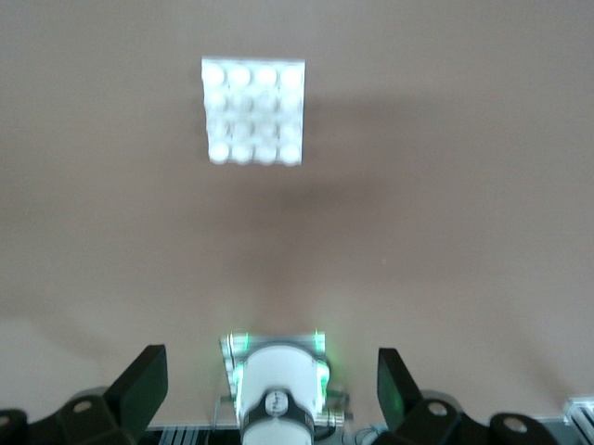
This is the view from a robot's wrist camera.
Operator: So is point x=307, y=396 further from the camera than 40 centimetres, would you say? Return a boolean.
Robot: true
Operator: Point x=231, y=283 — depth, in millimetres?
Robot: 603 millimetres
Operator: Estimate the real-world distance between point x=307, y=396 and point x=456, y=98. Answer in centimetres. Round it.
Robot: 52 centimetres
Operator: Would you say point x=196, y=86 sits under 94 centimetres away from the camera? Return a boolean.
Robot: true
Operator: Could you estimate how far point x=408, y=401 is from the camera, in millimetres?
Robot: 113 millimetres
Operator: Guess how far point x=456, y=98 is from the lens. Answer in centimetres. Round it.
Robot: 46 centimetres
